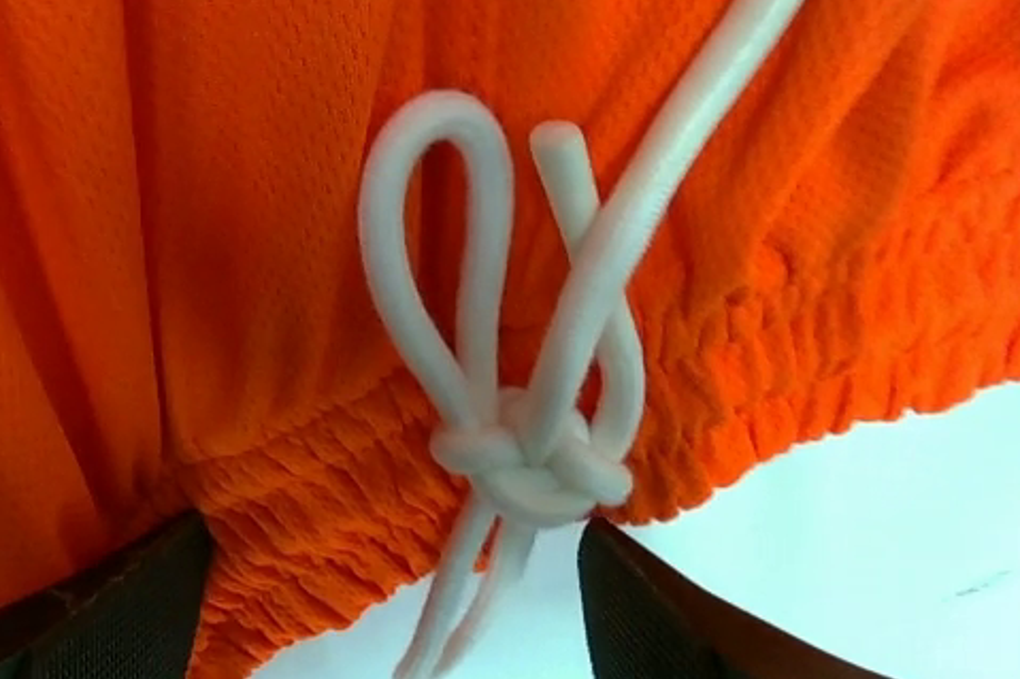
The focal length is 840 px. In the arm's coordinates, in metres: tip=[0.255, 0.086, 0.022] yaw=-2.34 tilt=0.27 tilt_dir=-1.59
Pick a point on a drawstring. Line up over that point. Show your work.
Drawstring: at (527, 465)
Where the gripper would land: (390, 533)
Gap right in the picture ≈ 0.021 m
Gap up in the picture ≈ 0.022 m
Picture right, in the arm's axes = (cos(yaw), sin(yaw)) = (cos(-2.34), sin(-2.34)) = (-0.696, -0.718)
Picture up, in the arm's axes = (-sin(yaw), cos(yaw)) = (0.718, -0.696)
Move = gap right × picture right + gap up × picture up = 0.021 × (-0.696, -0.718) + 0.022 × (0.718, -0.696) = (0.001, -0.030) m
Target = tip + move = (0.255, 0.086) + (0.001, -0.030) = (0.256, 0.056) m
Length of the move = √(0.001² + (-0.030)²) = 0.030 m
Lined up before moving (within 0.02 m)? 0.030 ≥ 0.02, so no
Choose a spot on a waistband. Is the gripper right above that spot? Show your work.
Waistband: at (299, 479)
Where the gripper would land: (390, 533)
Gap right in the picture ≈ -0.015 m
Gap up in the picture ≈ 0.020 m
Picture right, in the arm's axes = (cos(yaw), sin(yaw)) = (cos(-2.34), sin(-2.34)) = (-0.696, -0.718)
Picture up, in the arm's axes = (-sin(yaw), cos(yaw)) = (0.718, -0.696)
Move = gap right × picture right + gap up × picture up = -0.015 × (-0.696, -0.718) + 0.020 × (0.718, -0.696) = (0.025, -0.003) m
Target = tip + move = (0.255, 0.086) + (0.025, -0.003) = (0.280, 0.083) m
Length of the move = √(0.025² + (-0.003)²) = 0.025 m
Lined up (within 0.02 m)? 0.025 ≥ 0.02, so no
